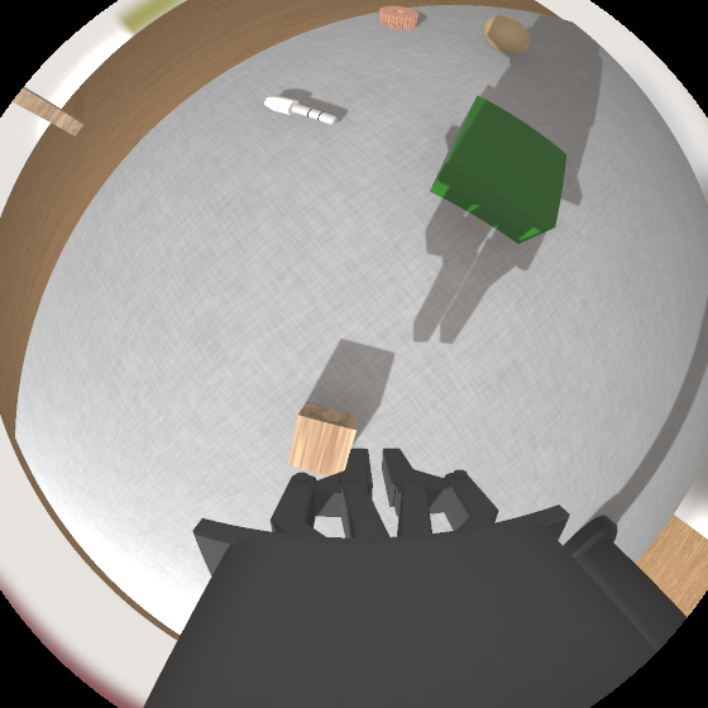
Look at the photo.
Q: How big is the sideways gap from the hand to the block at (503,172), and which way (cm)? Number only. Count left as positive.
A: -5.8
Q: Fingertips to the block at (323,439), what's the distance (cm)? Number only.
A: 2.5
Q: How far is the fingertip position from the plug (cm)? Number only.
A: 18.9
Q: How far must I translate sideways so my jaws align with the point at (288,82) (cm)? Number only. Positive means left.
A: +5.2
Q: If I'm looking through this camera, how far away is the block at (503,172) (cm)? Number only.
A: 8.5
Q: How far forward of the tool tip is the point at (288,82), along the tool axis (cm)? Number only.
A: 2.6
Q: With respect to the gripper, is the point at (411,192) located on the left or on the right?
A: right
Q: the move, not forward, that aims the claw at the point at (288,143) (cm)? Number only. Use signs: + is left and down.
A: [+4.6, -16.1]
